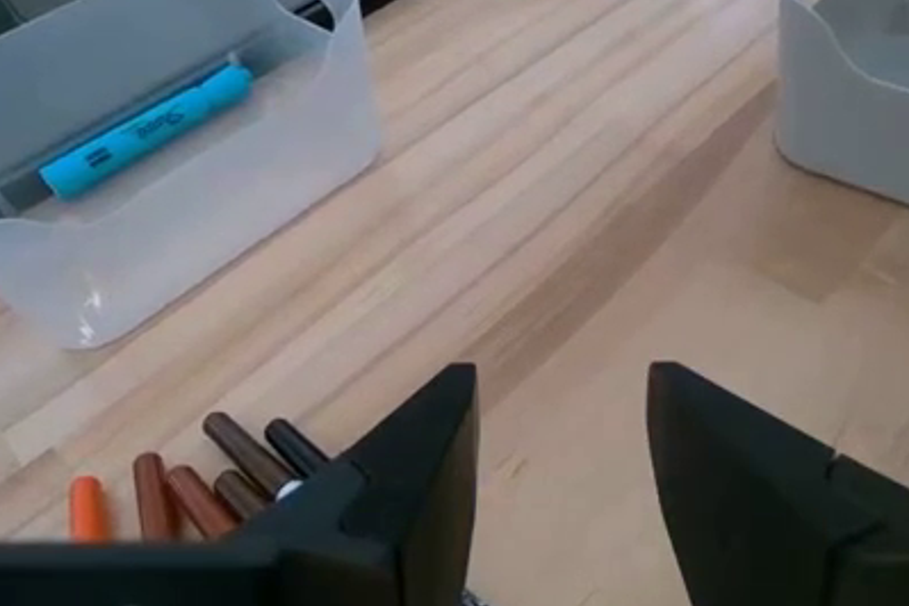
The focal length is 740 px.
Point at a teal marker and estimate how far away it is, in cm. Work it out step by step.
Position in the image: (133, 140)
Endpoints: (51, 186), (251, 75)
Apparent size = √((251 - 51)² + (186 - 75)²) = 229 px
True size ≈ 11.9 cm
Depth = focal length × true size / apparent size = 740 × 11.9 / 229 = 38.5 cm
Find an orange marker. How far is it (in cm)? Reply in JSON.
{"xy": [87, 493], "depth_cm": 25.7}
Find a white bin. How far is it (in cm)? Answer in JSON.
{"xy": [92, 258], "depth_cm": 29.0}
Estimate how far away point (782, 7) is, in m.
0.29
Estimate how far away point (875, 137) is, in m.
0.29
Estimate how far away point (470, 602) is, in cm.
21.8
